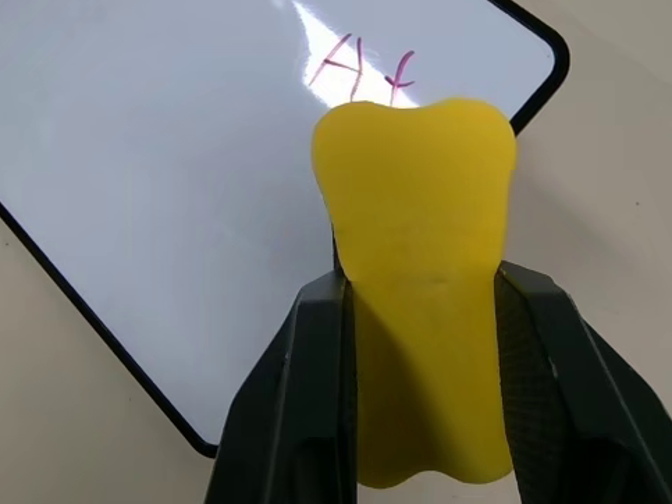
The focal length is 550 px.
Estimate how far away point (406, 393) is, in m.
0.093
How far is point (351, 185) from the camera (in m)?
0.097
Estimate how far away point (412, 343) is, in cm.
9.2
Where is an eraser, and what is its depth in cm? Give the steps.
Location: (416, 277)
Edge pixels: (413, 107), (424, 470)
Size in the image = sqrt((424 - 413)^2 + (470 - 107)^2) = 363 px
Real size: about 6.4 cm
Depth = focal length * real size / size in the image = 550 * 6.4 / 363 = 9.7 cm
